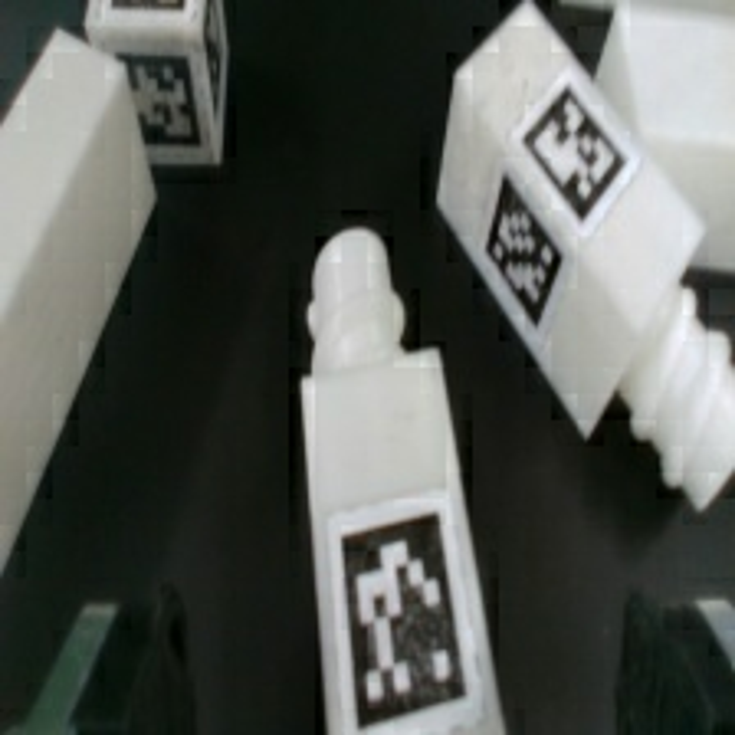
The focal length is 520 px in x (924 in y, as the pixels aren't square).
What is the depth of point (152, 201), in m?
0.158
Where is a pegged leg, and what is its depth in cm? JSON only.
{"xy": [388, 493], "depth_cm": 10.3}
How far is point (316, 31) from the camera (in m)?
0.187
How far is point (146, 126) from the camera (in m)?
0.157
